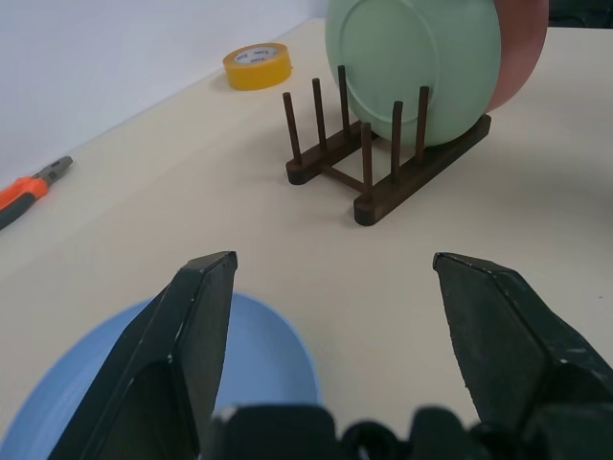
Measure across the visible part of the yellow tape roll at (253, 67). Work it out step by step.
True size ≈ 10.0 cm
Endpoints: (227, 74), (289, 59)
Size in pixels = √((289 - 227)² + (74 - 59)²) = 64 px
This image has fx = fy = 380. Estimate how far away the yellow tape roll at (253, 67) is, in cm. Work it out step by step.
Distance = focal length · true size / size in pixels = 380 · 10.0 / 64 = 59.4 cm
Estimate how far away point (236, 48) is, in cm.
68.4
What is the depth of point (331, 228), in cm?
33.5
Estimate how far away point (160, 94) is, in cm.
60.8
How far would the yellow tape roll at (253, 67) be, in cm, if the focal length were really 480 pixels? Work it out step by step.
Distance = focal length · true size / size in pixels = 480 · 10.0 / 64 = 75.0 cm
